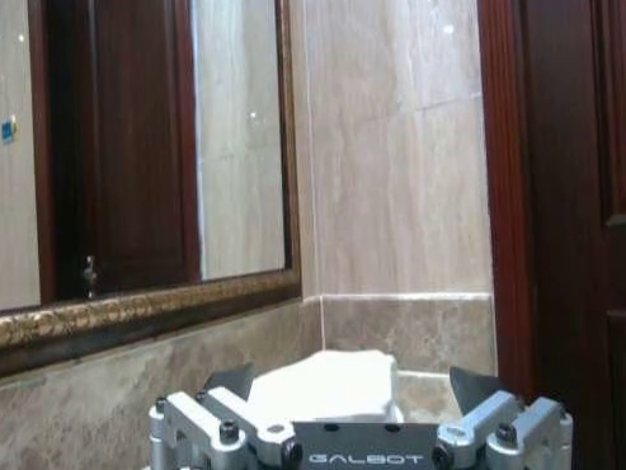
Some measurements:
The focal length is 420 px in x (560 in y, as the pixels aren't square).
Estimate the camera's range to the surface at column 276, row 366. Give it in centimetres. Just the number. 74.3
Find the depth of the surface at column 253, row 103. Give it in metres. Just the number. 1.013
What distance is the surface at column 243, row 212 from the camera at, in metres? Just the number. 1.011
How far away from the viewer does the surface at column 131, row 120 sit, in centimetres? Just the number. 132.7
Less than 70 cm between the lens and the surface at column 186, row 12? No.
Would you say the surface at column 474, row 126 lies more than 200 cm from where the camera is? No.
